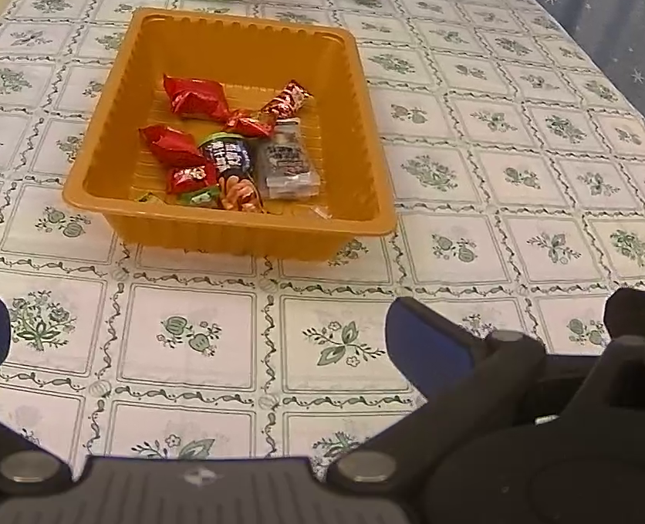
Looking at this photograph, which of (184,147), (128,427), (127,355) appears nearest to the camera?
(128,427)

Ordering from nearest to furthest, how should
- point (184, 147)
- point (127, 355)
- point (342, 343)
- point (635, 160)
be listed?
point (127, 355) < point (342, 343) < point (184, 147) < point (635, 160)

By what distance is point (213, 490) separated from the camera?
6.1 centimetres

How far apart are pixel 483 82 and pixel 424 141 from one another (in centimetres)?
15.1

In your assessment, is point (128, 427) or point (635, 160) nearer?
point (128, 427)

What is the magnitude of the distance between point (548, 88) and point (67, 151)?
0.551 metres

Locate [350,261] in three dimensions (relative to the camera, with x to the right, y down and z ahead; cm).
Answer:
(2.1, 0.0, 42.2)

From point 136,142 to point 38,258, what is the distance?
0.136 metres

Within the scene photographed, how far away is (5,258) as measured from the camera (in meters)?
0.353

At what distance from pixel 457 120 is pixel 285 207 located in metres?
0.230

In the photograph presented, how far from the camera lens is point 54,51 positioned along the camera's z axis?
0.513 m

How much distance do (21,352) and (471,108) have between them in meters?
0.487

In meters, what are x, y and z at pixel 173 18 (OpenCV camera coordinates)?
(-0.134, -0.225, 0.486)

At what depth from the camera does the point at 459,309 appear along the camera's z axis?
1.348 ft

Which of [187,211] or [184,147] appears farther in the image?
[184,147]

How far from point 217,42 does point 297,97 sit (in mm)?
94

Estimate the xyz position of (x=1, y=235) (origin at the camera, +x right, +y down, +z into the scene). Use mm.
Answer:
(-226, -13, 364)

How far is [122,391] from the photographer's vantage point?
32.0cm

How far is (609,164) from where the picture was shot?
0.570 metres

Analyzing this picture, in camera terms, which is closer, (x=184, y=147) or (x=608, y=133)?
(x=184, y=147)

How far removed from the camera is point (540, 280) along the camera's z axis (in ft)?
1.453

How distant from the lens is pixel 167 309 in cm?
36.2

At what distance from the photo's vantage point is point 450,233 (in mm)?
459
